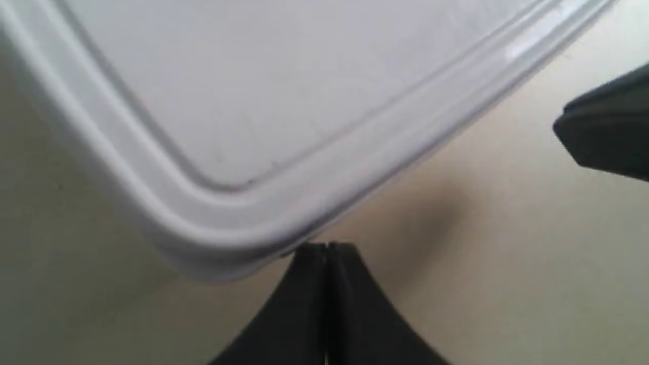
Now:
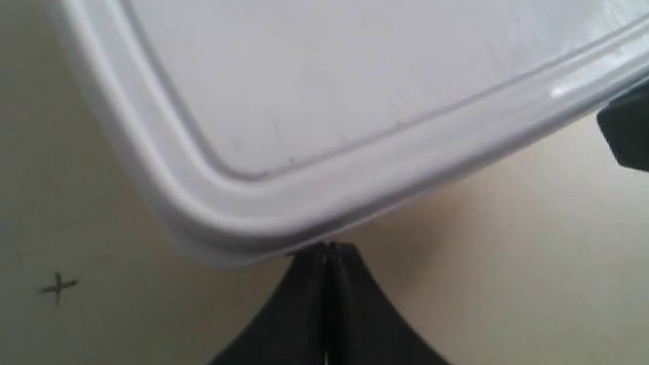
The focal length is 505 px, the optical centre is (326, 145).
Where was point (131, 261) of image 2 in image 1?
out of view
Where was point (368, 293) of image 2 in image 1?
on the gripper
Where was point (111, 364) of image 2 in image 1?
out of view
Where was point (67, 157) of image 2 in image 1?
out of view
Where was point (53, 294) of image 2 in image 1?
out of view
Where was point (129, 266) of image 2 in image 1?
out of view
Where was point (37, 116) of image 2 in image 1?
out of view
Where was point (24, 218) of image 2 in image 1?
out of view
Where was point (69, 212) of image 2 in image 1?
out of view
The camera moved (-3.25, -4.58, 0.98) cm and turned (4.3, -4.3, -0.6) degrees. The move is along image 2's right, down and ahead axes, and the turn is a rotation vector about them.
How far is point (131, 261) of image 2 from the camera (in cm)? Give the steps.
In image 1: out of view, so can't triangulate
Depth ≈ 15.4 cm
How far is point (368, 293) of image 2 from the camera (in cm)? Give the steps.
In image 1: it moves with the camera, so can't triangulate
Depth ≈ 9.1 cm
